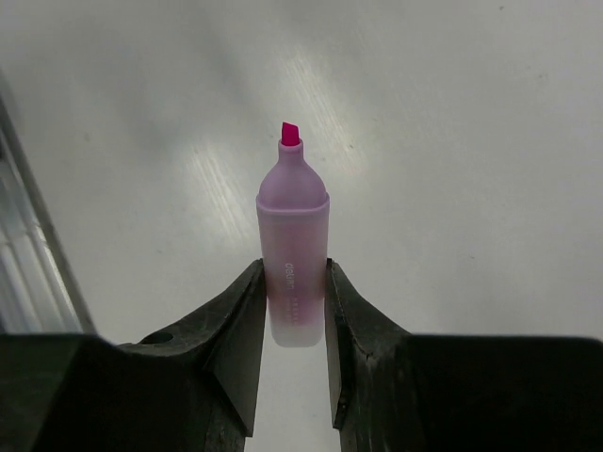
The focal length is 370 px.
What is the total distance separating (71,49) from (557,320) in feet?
2.028

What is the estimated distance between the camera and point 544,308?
360 millimetres

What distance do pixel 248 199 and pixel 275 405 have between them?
222mm

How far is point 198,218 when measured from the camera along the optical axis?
41.2cm

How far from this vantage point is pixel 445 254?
0.374 m

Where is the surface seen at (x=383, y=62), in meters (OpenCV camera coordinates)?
(0.080, -0.171, 0.391)

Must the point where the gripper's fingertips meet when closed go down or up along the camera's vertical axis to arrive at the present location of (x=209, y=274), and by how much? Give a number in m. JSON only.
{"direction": "down", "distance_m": 0.037}

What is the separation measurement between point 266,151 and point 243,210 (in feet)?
0.227

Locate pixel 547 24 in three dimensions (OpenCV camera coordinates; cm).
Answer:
(24.2, -20.2, 37.0)

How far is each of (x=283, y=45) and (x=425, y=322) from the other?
1.091ft

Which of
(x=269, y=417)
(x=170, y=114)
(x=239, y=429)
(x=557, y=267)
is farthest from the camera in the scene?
(x=170, y=114)

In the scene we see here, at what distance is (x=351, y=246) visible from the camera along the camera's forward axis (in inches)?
15.25

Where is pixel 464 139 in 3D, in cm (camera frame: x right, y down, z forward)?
(15.9, -8.6, 37.7)

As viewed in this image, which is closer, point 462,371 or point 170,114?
point 462,371

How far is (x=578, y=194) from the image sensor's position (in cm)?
36.0

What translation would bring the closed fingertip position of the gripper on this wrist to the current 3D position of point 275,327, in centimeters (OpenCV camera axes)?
(-0.9, 2.7, 1.4)

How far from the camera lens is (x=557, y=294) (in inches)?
14.13

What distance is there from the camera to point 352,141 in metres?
0.392

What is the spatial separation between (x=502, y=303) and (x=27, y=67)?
60.9 centimetres

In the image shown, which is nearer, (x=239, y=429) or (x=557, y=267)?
(x=239, y=429)

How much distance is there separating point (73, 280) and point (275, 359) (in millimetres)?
256

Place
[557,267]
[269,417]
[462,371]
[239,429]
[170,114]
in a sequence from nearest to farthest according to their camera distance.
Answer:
1. [462,371]
2. [239,429]
3. [557,267]
4. [269,417]
5. [170,114]

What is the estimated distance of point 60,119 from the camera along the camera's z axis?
0.441m

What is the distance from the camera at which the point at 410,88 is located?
386 mm

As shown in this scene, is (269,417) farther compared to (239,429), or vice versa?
(269,417)

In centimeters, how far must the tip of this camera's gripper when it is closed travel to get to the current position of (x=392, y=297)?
25.4

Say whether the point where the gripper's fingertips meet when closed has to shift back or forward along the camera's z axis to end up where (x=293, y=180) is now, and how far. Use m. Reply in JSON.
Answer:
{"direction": "back", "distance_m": 0.037}
